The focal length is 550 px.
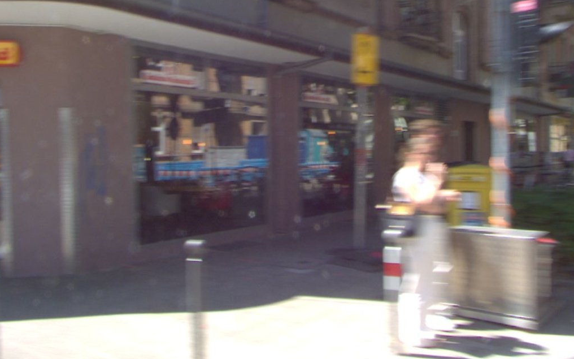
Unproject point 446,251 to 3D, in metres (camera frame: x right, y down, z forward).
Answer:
(1.66, 0.72, 5.82)

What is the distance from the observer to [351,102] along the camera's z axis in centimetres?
1315

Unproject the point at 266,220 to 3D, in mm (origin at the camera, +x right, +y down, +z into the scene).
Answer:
(-381, 752, 10606)

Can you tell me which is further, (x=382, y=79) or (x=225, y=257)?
(x=382, y=79)

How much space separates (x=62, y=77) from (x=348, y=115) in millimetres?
7276

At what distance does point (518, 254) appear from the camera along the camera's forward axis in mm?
7131

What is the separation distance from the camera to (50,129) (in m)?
7.01

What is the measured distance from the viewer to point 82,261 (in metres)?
7.39

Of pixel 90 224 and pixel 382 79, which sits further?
pixel 382 79

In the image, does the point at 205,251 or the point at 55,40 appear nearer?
the point at 55,40

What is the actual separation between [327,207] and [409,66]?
17.0 ft

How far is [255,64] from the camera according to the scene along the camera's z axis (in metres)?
9.82

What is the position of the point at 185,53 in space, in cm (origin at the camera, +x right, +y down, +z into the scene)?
(-162, -193, 882)

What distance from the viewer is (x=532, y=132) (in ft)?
89.0

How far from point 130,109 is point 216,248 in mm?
11541

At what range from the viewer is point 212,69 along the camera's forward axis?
1027 centimetres

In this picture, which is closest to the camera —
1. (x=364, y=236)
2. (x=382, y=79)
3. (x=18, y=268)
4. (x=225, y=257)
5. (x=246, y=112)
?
(x=364, y=236)

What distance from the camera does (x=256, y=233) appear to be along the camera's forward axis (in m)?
9.92

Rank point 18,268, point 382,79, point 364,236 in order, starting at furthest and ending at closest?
point 382,79, point 18,268, point 364,236

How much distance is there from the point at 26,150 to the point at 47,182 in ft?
1.52

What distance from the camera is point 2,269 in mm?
6879

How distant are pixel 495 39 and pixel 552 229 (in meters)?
3.33

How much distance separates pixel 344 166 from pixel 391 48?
12.5 ft
